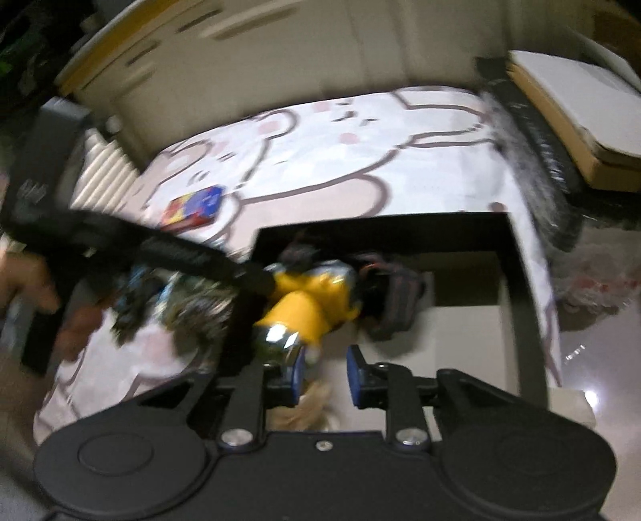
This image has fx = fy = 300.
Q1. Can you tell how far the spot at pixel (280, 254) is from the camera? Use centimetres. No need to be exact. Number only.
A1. 24

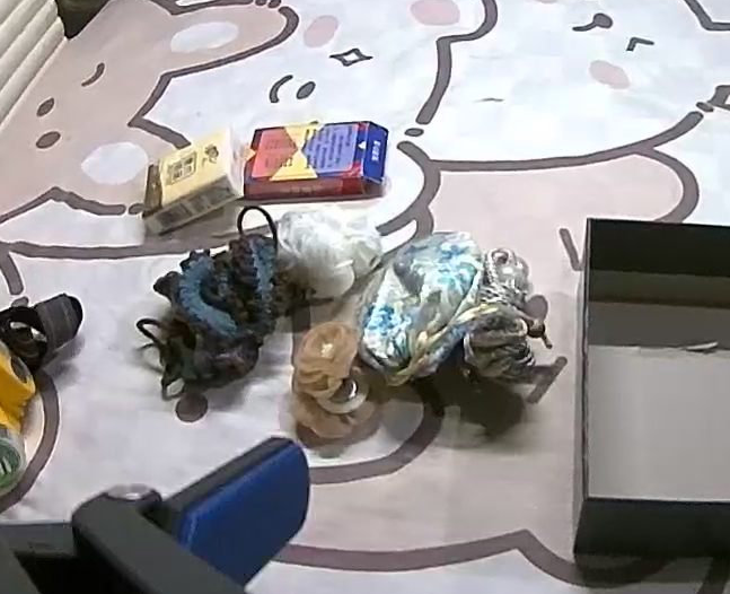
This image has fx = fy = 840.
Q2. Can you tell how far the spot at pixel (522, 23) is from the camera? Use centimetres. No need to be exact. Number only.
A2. 70

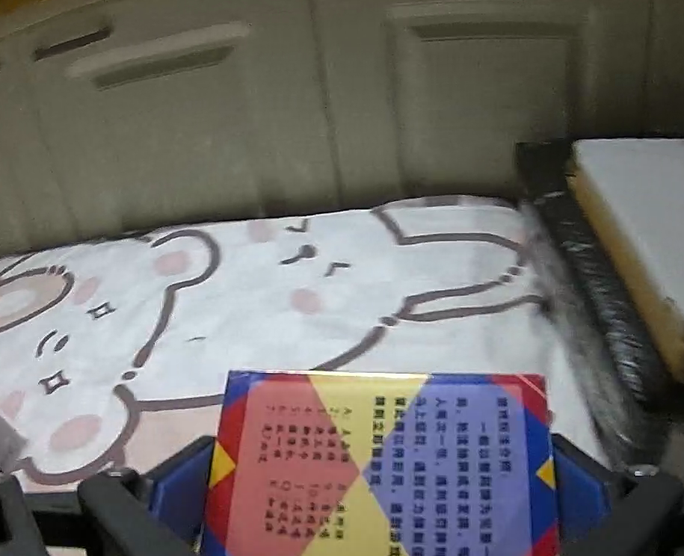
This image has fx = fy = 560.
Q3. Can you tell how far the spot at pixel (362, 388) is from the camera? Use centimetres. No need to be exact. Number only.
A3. 13

